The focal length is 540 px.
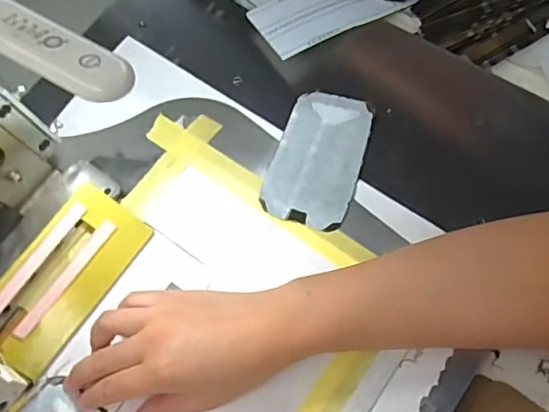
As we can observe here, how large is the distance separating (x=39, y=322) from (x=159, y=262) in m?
0.096

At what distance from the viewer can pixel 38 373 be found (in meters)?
0.416

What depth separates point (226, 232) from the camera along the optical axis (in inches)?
17.22

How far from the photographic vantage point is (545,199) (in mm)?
399

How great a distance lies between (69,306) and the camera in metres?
0.424

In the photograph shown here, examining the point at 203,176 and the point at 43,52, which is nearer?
the point at 43,52

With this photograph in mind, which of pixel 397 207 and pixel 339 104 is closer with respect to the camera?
pixel 397 207

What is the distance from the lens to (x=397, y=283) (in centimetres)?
35.6

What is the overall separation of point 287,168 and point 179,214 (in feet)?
0.316

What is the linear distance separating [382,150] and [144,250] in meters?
0.208

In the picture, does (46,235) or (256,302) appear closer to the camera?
(256,302)

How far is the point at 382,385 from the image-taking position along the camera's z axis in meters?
0.380

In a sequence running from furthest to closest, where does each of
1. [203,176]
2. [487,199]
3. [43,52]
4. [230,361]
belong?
[203,176], [487,199], [230,361], [43,52]

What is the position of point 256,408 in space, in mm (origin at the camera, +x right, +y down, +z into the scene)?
(-12, 145, 391)

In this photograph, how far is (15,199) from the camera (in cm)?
44.1

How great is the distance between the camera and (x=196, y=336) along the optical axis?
0.362 m

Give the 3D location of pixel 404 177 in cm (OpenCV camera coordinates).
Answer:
(10.4, -2.2, 42.7)

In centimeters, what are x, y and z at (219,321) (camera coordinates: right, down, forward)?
(-3.6, 7.7, 36.6)

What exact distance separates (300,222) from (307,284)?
73 millimetres

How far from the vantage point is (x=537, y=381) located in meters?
0.381

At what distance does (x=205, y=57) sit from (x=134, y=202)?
0.152m

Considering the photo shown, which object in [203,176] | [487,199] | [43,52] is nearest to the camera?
[43,52]

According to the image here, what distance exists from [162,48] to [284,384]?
32.1 centimetres
